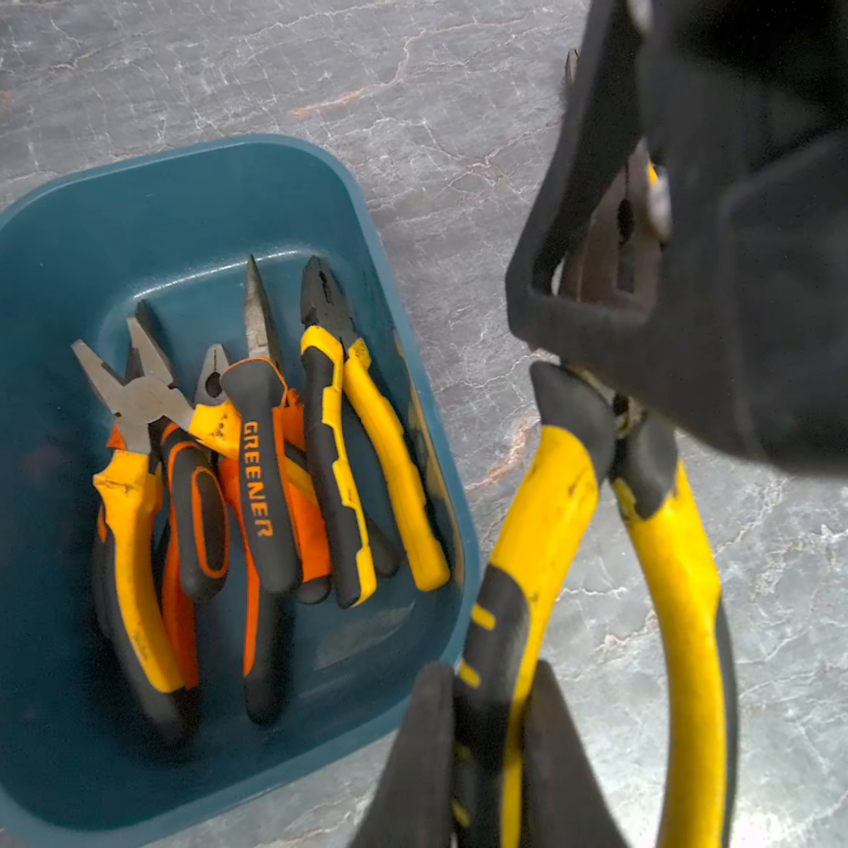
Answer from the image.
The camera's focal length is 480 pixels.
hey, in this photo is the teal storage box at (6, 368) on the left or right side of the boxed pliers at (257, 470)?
left
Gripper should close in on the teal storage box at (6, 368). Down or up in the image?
up
